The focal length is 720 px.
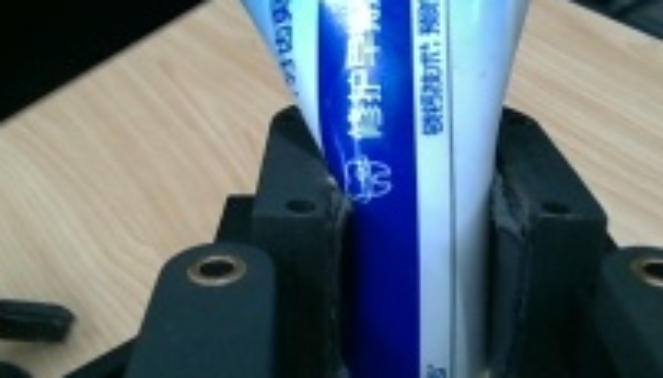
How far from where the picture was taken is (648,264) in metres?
0.074

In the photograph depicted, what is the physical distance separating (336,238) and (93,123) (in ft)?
1.478

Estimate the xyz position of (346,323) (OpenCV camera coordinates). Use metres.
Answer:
(0.002, 0.016, 0.087)

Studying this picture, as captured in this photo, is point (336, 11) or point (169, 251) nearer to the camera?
point (336, 11)

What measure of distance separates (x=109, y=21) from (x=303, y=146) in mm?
641

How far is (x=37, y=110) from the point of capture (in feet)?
1.691

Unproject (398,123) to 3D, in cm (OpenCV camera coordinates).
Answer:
(0.8, -0.8, 8.3)

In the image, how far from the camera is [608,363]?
7.1cm

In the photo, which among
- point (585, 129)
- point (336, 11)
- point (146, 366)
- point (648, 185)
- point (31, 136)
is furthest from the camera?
point (31, 136)

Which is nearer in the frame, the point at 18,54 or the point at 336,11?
the point at 336,11

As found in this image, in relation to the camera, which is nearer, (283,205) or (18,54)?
(283,205)

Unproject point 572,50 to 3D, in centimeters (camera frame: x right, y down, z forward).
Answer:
(15.6, -8.9, 45.4)

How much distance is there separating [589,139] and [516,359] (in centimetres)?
35.2

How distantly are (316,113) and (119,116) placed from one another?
0.436 metres

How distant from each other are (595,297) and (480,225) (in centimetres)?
1.6

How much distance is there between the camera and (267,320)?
6.6 centimetres

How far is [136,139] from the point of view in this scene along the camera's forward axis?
18.76 inches

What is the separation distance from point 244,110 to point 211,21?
113 millimetres

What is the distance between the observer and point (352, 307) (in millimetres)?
87

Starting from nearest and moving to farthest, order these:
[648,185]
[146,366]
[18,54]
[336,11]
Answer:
[146,366]
[336,11]
[648,185]
[18,54]

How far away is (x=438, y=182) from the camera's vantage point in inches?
3.26

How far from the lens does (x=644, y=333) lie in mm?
63

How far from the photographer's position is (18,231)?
0.444 m
